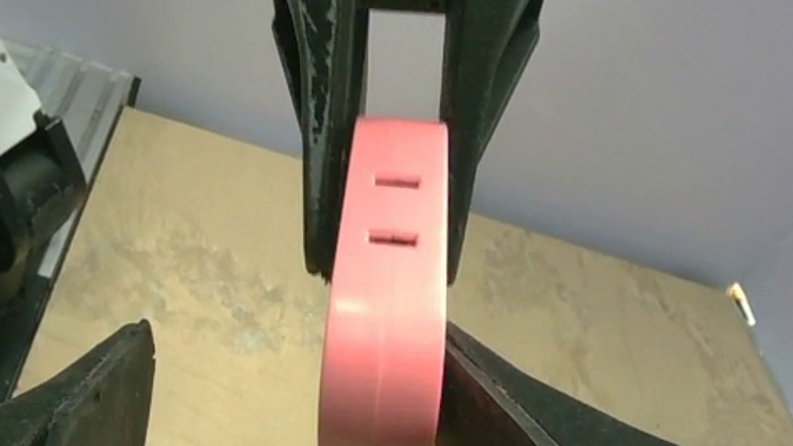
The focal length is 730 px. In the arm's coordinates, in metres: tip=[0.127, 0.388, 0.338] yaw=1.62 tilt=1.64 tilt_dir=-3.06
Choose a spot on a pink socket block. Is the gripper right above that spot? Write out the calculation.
Pink socket block: at (384, 348)
Where the gripper would land: (287, 332)
Gap right in the image ≈ -0.001 m
Gap up in the image ≈ -0.033 m
Image right, in the arm's axes = (cos(yaw), sin(yaw)) = (cos(1.62), sin(1.62)) = (-0.049, 0.999)
Image up, in the arm's axes = (-sin(yaw), cos(yaw)) = (-0.999, -0.049)
Move = gap right * image right + gap up * image up = -0.001 * (-0.049, 0.999) + (-0.033) * (-0.999, -0.049) = (0.033, 0.001) m
New position = tip + move = (0.127, 0.388) + (0.033, 0.001) = (0.160, 0.389) m
Distance to move = sqrt(0.033^2 + 0.001^2) = 0.033 m
Lined up (within 0.02 m)? 0.033 >= 0.02, so no
